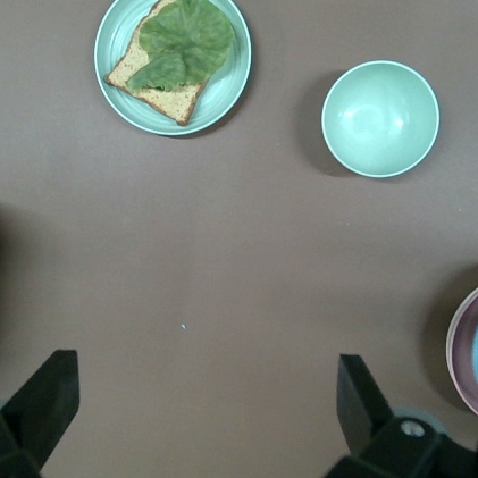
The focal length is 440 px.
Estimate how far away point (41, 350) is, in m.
0.608
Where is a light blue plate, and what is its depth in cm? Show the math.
Pixel: (133, 5)
Edges: (94, 54), (251, 54)
Size in pixels = 251 − 94 = 157 px
Physical size ≈ 19.9 cm
Depth = focal length × physical size / size in pixels = 440 × 19.9 / 157 = 55.8 cm
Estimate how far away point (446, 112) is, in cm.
55.8
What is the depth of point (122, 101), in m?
0.567
